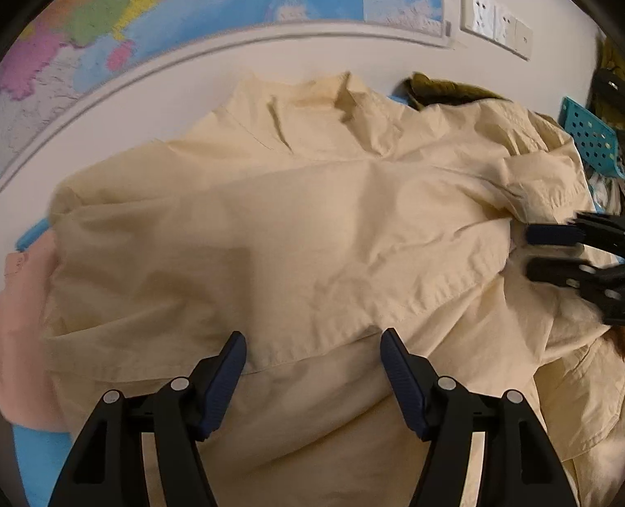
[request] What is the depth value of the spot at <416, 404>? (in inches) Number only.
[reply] 2.6
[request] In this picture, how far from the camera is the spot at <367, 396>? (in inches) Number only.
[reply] 3.6
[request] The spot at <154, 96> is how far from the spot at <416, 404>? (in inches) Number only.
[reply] 12.9
